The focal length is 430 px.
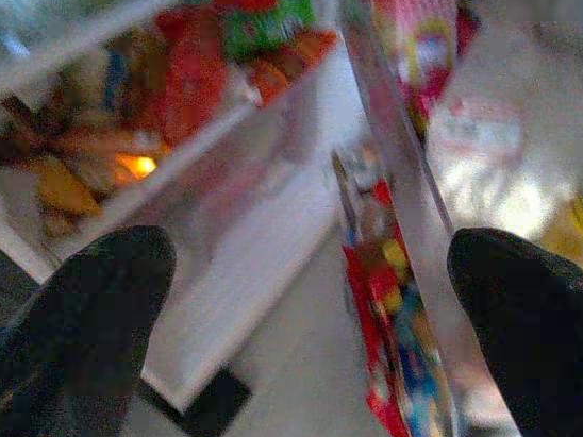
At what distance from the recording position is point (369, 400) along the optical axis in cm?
67.2

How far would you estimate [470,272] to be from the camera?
0.096 metres

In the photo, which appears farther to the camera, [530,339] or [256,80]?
[256,80]

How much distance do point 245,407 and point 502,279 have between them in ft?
2.874

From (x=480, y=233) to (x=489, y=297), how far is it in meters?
0.014

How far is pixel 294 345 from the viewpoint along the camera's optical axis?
3.032ft

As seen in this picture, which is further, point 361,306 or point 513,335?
point 361,306

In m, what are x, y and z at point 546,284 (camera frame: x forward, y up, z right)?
(0.071, -0.011, 0.042)

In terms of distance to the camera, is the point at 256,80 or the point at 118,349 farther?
the point at 256,80

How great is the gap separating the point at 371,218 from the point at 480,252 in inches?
27.48

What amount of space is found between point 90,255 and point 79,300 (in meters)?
0.013

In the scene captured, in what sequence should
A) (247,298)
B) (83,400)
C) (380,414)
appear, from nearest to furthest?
(83,400) < (380,414) < (247,298)

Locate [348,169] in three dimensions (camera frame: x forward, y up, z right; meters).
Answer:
(0.826, 0.094, 0.110)

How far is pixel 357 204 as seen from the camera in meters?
0.809

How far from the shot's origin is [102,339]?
0.070 meters

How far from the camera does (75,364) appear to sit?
63 millimetres

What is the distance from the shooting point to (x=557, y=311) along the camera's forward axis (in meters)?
0.069

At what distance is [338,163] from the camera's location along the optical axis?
85.8 centimetres

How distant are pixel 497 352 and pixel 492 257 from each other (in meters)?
0.019

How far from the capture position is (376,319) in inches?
27.81

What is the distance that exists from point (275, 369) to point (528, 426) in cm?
87.4

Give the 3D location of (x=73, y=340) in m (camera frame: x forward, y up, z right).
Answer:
(0.062, -0.017, -0.031)

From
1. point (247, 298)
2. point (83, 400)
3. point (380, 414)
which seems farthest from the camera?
point (247, 298)
